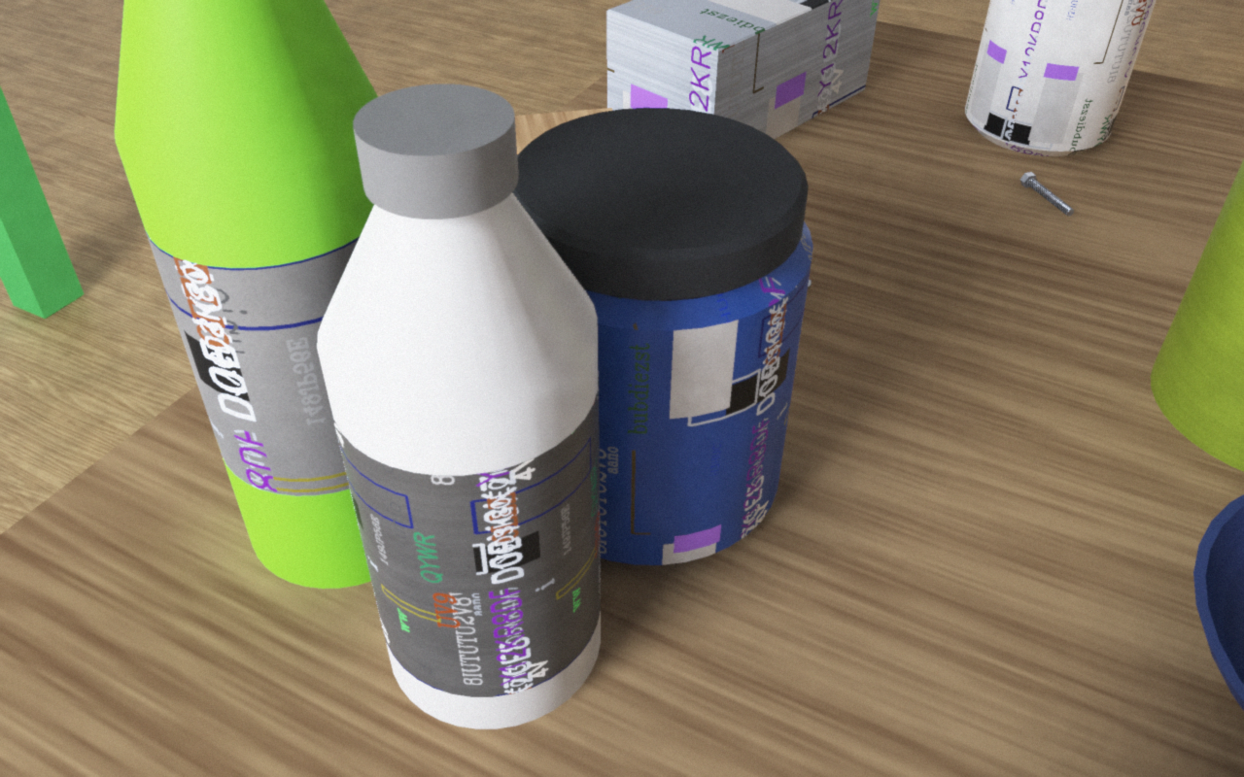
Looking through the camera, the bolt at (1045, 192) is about 485 mm away.
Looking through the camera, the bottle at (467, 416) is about 204 mm away.
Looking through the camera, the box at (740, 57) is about 478 mm away.
